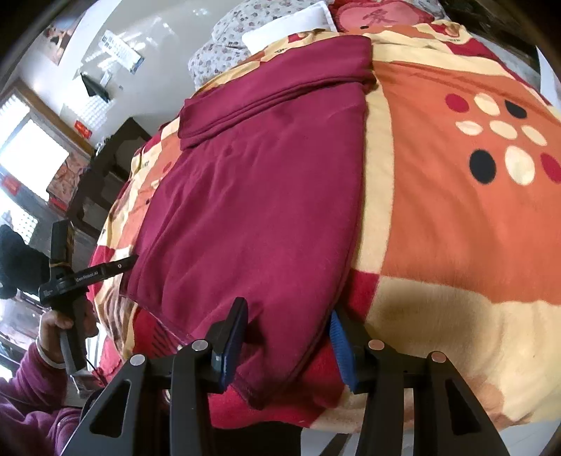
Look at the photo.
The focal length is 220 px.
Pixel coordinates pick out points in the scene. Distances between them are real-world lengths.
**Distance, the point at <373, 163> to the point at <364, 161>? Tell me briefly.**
About 9 mm.

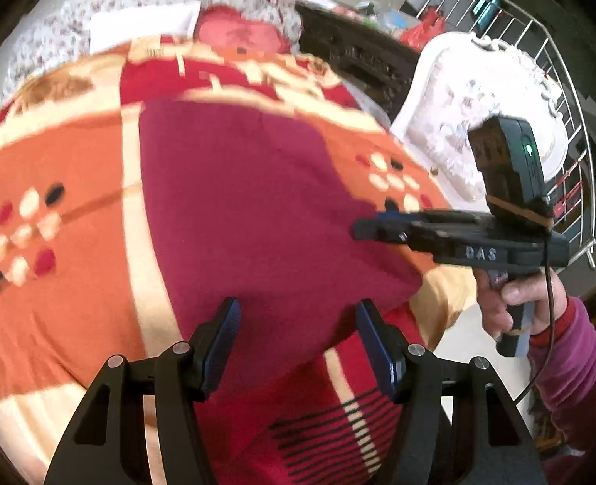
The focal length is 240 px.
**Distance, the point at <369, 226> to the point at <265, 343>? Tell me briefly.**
About 110 mm.

